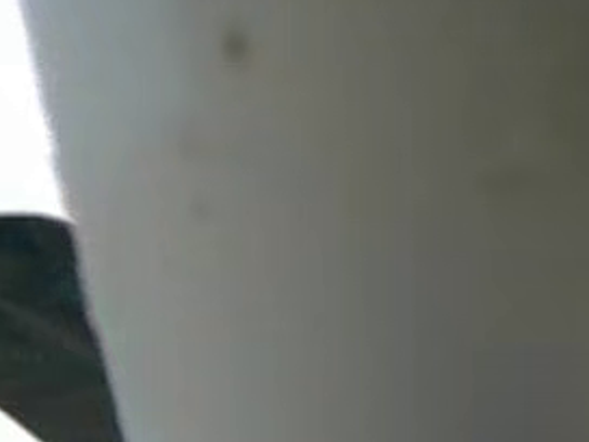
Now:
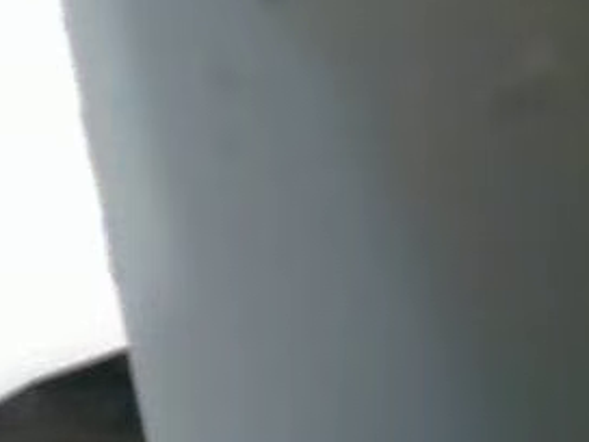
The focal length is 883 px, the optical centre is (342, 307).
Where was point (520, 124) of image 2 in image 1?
out of view
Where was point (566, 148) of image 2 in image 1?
out of view
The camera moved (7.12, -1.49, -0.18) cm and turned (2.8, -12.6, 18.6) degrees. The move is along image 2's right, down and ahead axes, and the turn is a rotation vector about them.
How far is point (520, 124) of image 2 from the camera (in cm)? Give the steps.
In image 1: out of view, so can't triangulate
Estimated depth ≈ 4.7 cm
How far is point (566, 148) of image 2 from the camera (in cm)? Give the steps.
In image 1: out of view, so can't triangulate
Estimated depth ≈ 4.7 cm
